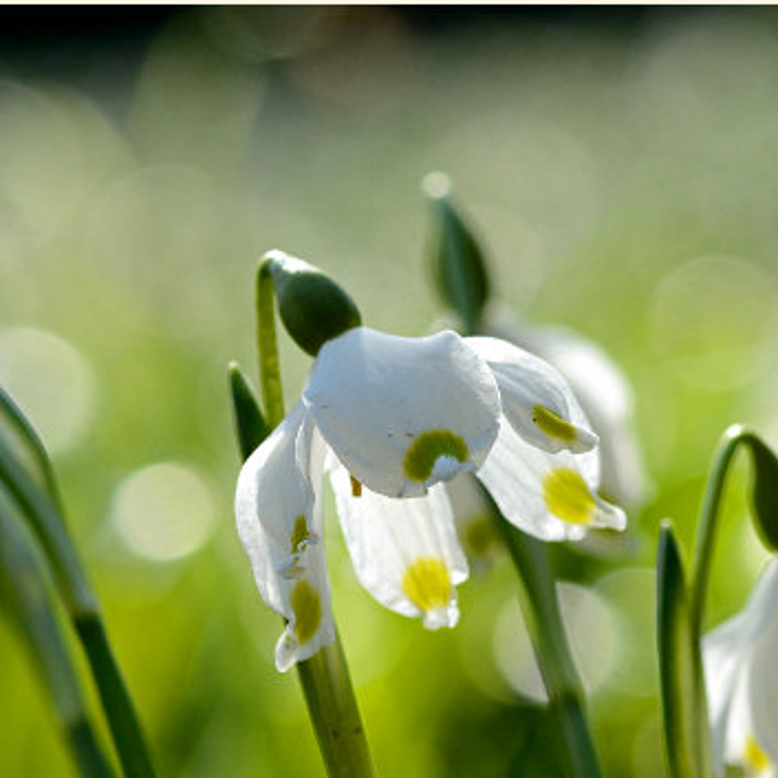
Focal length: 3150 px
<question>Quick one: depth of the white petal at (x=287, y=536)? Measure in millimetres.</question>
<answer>205</answer>
